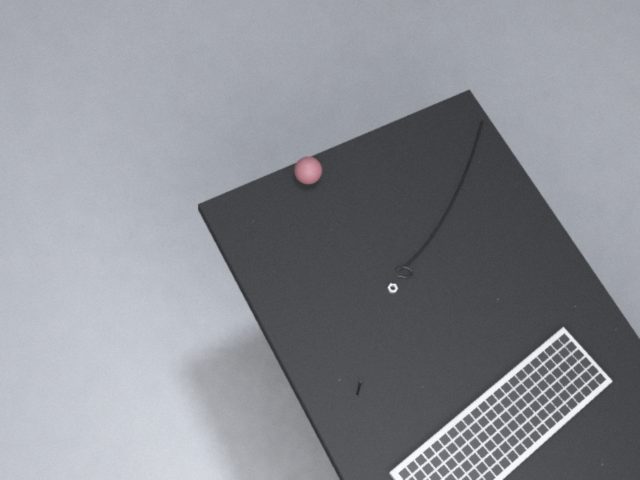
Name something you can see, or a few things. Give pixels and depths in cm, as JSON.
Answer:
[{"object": "ball", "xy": [308, 170], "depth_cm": 164.4}]

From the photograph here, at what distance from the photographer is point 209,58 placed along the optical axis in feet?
9.04

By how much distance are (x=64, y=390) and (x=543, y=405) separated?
4.320 feet

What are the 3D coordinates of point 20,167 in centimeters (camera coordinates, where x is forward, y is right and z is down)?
(253.3, -88.3, -21.4)

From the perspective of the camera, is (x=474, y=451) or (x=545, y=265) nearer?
(x=474, y=451)

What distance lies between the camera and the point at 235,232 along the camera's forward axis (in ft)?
5.36

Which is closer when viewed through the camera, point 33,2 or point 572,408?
point 572,408

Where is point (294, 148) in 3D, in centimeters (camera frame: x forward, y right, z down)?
(265.4, -7.9, -28.3)

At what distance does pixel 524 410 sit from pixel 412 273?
321 mm

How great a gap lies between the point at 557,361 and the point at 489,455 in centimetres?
22.3

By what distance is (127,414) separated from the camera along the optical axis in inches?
89.68

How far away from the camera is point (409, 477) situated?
57.79 inches

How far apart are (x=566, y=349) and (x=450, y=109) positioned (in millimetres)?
549

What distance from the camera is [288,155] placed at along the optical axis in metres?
2.64

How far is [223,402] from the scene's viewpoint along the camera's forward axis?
91.21 inches

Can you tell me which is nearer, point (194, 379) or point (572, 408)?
point (572, 408)

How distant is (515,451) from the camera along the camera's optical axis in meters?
1.50

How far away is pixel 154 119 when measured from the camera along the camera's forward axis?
264.4 cm
